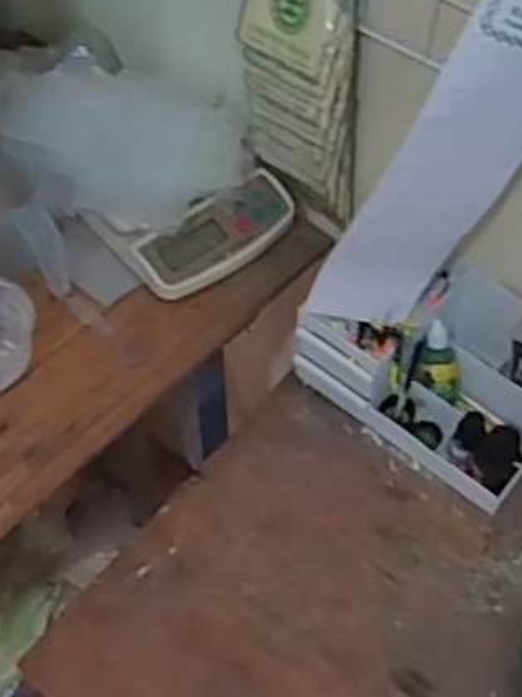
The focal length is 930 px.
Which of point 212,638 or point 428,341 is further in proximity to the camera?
point 428,341

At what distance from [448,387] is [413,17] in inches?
12.62

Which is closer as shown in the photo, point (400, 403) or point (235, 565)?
point (235, 565)

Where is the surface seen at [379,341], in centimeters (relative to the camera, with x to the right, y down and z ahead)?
(10.3, -0.6, 81.5)

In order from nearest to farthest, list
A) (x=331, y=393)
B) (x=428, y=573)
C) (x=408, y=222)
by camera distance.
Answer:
(x=408, y=222) < (x=428, y=573) < (x=331, y=393)

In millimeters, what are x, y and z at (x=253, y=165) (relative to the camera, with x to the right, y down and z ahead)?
(-7, -170, 874)

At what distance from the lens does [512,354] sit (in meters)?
0.827

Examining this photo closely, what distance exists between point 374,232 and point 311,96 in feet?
0.403

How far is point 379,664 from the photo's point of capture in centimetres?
74.5

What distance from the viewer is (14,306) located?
2.610 feet

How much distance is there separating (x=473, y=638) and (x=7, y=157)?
22.81 inches

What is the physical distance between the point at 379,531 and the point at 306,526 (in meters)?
0.063

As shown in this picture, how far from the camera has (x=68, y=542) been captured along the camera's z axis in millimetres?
1155

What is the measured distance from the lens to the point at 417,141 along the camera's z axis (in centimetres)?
64.4

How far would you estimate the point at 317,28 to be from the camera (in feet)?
2.352

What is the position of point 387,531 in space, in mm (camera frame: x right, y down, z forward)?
(109, 158, 804)

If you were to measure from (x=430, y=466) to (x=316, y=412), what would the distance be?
115 millimetres

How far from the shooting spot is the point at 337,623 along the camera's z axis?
76.4 centimetres

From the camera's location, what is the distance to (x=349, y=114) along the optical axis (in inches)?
30.93

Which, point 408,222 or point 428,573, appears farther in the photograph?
point 428,573

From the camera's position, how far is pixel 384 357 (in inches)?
31.26

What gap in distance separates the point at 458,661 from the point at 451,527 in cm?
11.7

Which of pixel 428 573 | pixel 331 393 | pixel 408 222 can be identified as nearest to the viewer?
pixel 408 222
